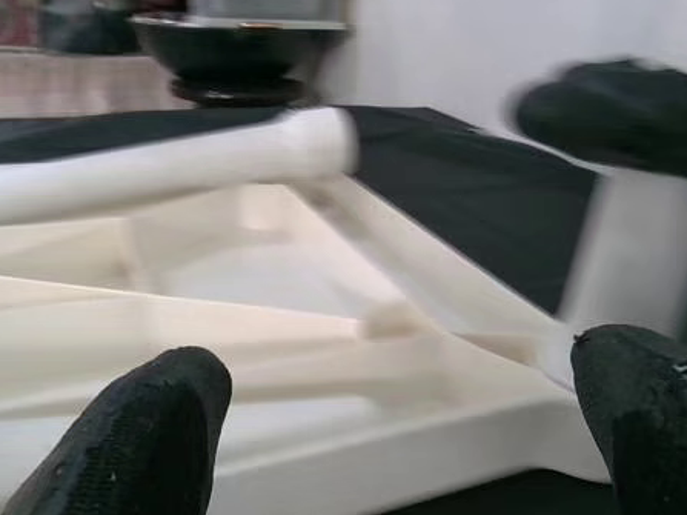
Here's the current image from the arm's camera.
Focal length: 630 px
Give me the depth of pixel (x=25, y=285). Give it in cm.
28.2 cm.
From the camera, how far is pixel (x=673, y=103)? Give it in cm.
16.3 cm.
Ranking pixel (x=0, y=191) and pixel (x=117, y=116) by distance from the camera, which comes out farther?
Pixel (x=117, y=116).
